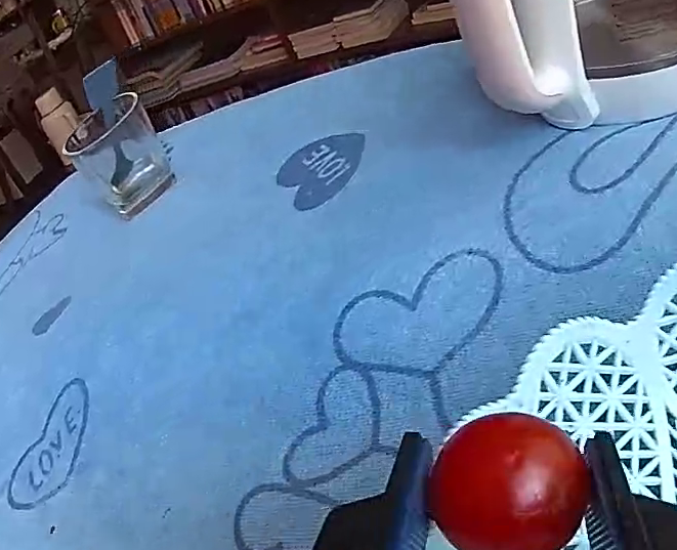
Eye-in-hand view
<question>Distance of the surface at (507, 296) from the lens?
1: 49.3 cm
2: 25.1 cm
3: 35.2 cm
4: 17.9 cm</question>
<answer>2</answer>
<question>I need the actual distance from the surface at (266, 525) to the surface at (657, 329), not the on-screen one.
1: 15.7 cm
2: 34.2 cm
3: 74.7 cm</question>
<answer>1</answer>
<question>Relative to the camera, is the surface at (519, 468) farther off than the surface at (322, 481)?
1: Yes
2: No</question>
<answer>2</answer>
